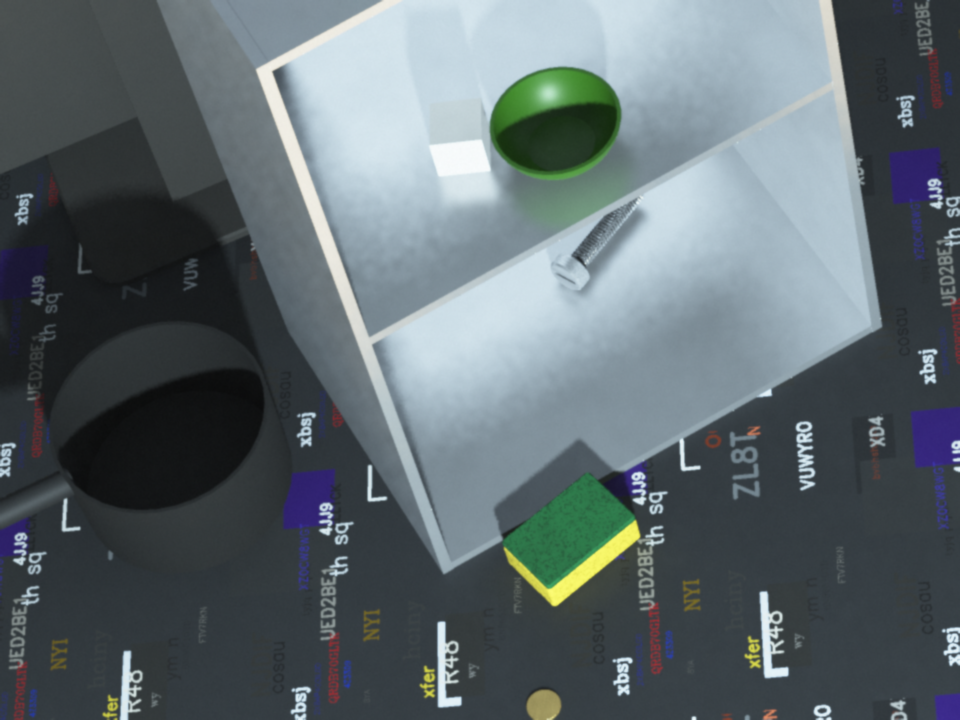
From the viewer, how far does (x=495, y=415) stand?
9.416 feet

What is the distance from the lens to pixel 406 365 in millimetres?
2909

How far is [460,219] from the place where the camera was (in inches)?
101.96

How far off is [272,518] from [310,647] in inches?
4.57

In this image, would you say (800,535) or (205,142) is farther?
(205,142)

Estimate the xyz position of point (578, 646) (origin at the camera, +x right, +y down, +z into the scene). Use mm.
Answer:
(72, 211, 2758)

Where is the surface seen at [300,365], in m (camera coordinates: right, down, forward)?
(-0.141, 0.004, 2.937)

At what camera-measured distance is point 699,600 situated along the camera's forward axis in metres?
2.761

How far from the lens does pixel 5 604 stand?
2.865 metres

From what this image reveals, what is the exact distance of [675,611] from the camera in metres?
2.760

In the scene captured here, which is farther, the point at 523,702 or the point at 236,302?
the point at 236,302

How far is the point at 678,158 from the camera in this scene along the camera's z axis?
2.585 meters

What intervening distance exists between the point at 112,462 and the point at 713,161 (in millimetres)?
529

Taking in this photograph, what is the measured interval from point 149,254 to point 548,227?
536 mm

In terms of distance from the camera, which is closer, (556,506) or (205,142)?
(556,506)

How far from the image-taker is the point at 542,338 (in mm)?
2901

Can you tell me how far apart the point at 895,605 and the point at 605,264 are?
14.99 inches
